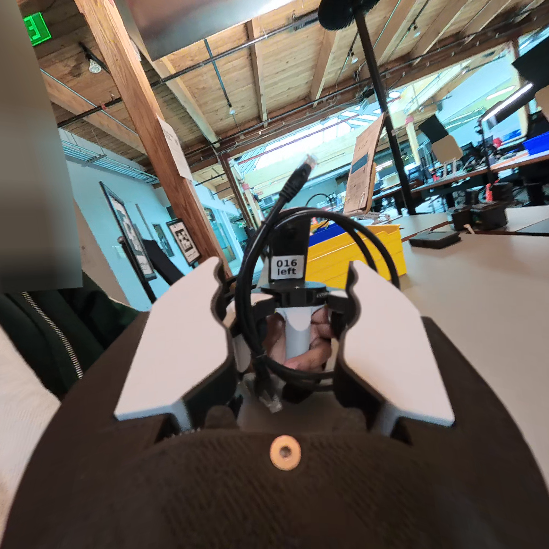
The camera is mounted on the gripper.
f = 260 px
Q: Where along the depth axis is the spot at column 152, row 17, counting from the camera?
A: 1.91 m
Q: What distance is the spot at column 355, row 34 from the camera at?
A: 4.26 m
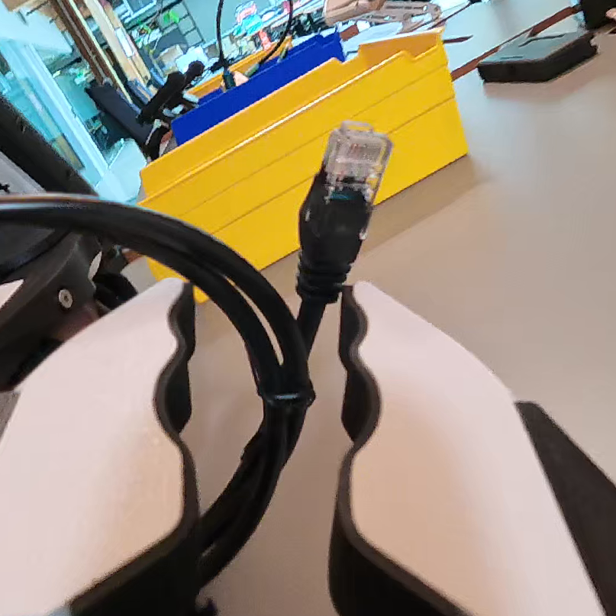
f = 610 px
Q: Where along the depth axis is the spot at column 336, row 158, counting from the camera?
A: 0.12 m
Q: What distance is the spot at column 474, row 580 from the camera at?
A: 0.07 m
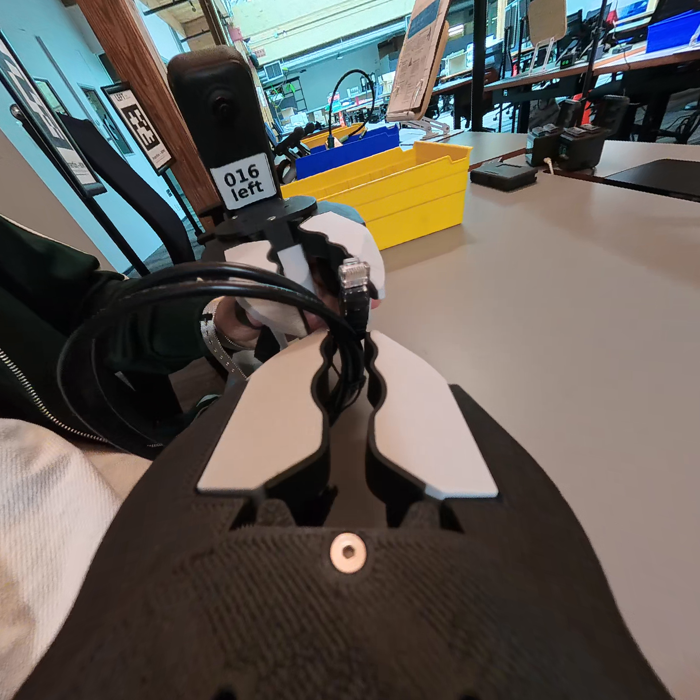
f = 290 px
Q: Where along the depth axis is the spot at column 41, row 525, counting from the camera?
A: 0.20 m
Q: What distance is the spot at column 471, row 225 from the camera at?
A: 0.46 m
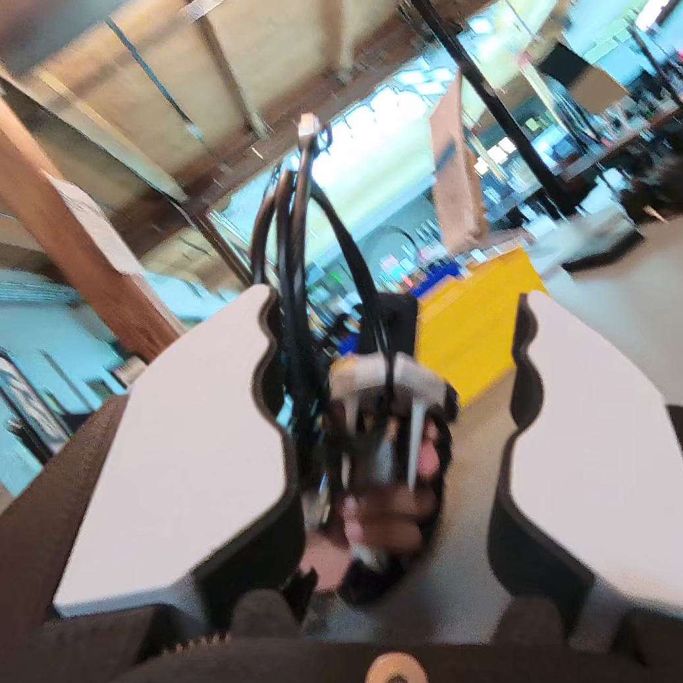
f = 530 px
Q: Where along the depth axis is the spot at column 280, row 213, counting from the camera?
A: 0.19 m
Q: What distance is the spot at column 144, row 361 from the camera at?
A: 2.02 m
